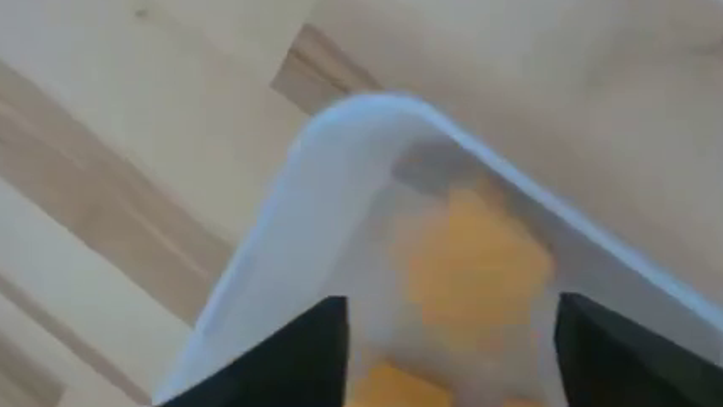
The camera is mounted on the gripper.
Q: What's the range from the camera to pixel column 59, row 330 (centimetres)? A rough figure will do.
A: 22
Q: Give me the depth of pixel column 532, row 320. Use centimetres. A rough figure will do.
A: 16
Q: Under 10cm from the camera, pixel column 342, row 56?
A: no
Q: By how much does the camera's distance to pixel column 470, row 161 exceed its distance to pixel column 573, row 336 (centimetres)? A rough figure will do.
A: 7
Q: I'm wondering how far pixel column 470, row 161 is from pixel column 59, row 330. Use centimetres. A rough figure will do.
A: 17
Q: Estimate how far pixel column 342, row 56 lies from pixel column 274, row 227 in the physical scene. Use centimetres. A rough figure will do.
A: 6
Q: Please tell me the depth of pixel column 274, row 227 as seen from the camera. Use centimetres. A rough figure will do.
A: 18
